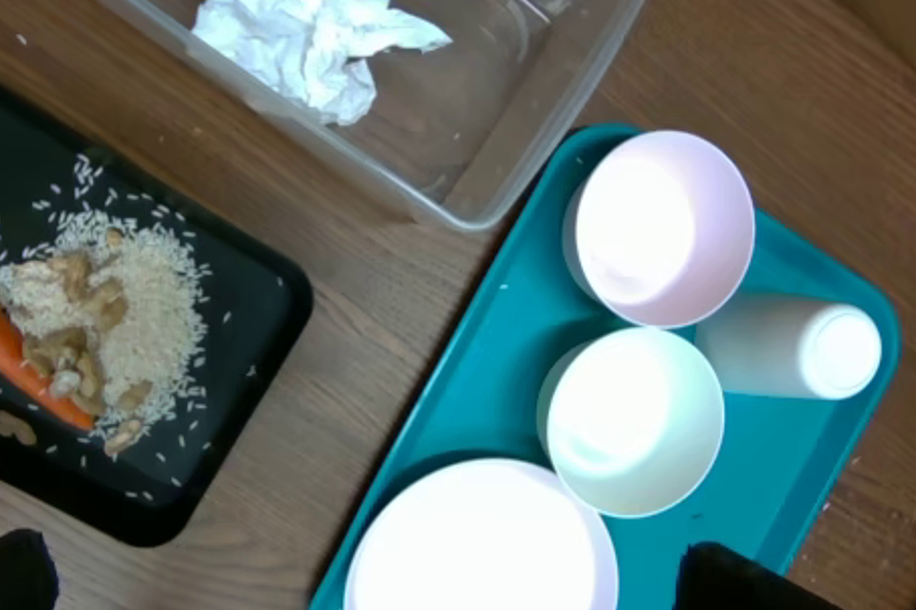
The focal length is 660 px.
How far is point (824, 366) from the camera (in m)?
0.379
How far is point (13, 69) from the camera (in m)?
0.377
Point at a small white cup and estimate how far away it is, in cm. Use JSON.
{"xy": [632, 394], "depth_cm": 43.8}
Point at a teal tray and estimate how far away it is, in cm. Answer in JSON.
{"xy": [753, 507], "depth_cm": 47.8}
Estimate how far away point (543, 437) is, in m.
0.419
